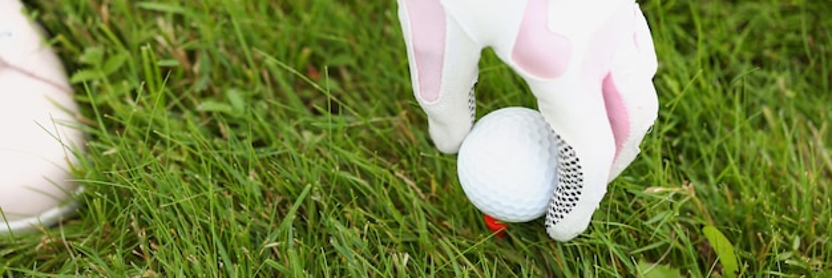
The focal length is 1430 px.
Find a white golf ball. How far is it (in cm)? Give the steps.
Position in the image: (509, 165)
Endpoints: (508, 221), (511, 108)
Size in the image = √((511 − 508)² + (221 − 108)²) = 113 px
Actual size ≈ 4.3 cm
Distance = focal length × actual size / size in the image = 1430 × 4.3 / 113 = 54.4 cm
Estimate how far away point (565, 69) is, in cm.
47.8
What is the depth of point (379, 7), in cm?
71.8
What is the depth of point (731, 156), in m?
0.63
